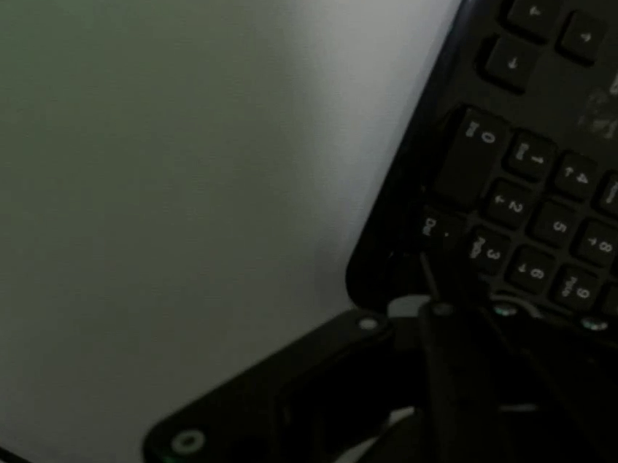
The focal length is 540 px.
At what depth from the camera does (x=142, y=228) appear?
0.198m

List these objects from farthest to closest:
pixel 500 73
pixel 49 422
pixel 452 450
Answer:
pixel 49 422 → pixel 500 73 → pixel 452 450

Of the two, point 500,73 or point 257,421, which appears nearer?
point 257,421

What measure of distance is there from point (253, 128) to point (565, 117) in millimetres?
113

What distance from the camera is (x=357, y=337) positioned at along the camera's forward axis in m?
0.114

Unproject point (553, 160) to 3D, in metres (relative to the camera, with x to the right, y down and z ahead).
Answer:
(0.089, -0.026, 0.191)

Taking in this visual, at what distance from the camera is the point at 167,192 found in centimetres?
19.6

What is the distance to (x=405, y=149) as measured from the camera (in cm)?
19.4

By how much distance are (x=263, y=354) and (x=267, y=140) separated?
0.082 meters

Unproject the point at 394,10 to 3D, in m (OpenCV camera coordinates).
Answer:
(0.031, -0.081, 0.194)

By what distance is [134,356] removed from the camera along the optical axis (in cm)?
20.5

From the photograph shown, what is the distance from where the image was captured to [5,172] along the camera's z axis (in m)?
0.192

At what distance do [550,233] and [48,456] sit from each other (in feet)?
0.676

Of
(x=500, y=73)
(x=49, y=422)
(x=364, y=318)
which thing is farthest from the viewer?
(x=49, y=422)

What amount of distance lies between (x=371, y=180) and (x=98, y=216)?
0.328 feet

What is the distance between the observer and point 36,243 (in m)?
0.196

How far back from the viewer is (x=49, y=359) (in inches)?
7.99

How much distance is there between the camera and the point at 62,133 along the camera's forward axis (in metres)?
0.191

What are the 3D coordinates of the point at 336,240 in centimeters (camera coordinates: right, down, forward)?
(1.1, 0.4, 20.5)

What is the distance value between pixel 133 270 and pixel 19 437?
77 millimetres

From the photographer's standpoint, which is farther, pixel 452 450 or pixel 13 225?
pixel 13 225

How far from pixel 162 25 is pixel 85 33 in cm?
2.6

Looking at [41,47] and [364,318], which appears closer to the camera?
[364,318]
